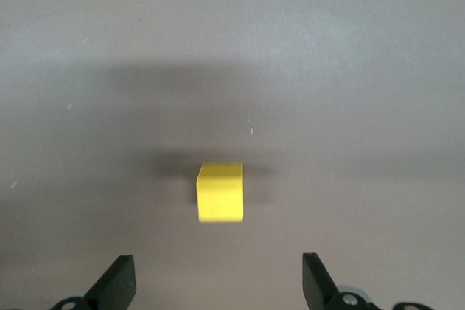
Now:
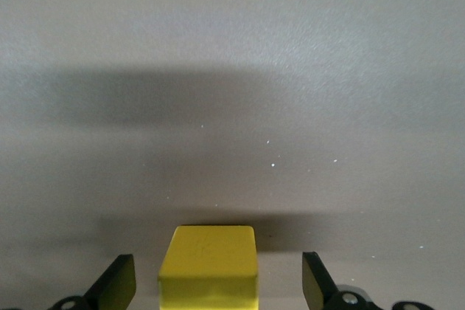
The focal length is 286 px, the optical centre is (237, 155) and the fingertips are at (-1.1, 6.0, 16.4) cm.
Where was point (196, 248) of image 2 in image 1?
[213, 175]
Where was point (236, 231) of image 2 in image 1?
[233, 166]
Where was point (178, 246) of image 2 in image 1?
[204, 174]
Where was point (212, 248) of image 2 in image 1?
[221, 176]
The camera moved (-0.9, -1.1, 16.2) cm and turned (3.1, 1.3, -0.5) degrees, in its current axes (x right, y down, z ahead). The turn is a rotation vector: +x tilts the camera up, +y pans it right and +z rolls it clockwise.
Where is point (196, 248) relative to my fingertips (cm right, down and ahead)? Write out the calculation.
Match in image 1: (213, 175)
Lens distortion: small
Without the rotation = (213, 175) rotated by (-3.1, -1.3, 0.5) degrees = (206, 190)
Disparity in y = 190 - 248 = -58 px
Pixels from centre = 190 - 155 = 35 px
Depth = (focal length * move down - pixels from centre * move ahead) / disparity = (286 * (-1.1) - 35 * 16.2) / (-58) = (-314.6 - 567) / (-58) = -881.6 / (-58) = 15.2 cm
Right of the camera = (x - centre x) * depth / focal length = (196 - 237) * 15.2 / 286 = -2.2 cm
Down from the camera = (y - centre y) * depth / focal length = (248 - 155) * 15.2 / 286 = 4.9 cm
Offset = (right, down, depth) - fingertips = (-2.2, 4.9, 15.2) - (-1.1, 6.0, 16.4) = (-1.1, -1.1, -1.2) cm
Is that point where the fingertips would close? maybe
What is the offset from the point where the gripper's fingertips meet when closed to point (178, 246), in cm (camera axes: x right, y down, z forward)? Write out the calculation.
Match in image 1: (204, 174)
Lens distortion: small
Without the rotation = (204, 174) rotated by (-3.1, -1.3, 0.5) degrees = (197, 189)
Disparity in y = 189 - 246 = -57 px
Pixels from centre = 189 - 155 = 34 px
Depth = (focal length * move down - pixels from centre * move ahead) / disparity = (286 * (-1.1) - 34 * 16.2) / (-57) = (-314.6 - 550.8) / (-57) = -865.4 / (-57) = 15.2 cm
Right of the camera = (x - centre x) * depth / focal length = (178 - 237) * 15.2 / 286 = -3.1 cm
Down from the camera = (y - centre y) * depth / focal length = (246 - 155) * 15.2 / 286 = 4.8 cm
Offset = (right, down, depth) - fingertips = (-3.1, 4.8, 15.2) - (-1.1, 6.0, 16.4) = (-2.0, -1.2, -1.2) cm
Is that point where the fingertips would close? maybe
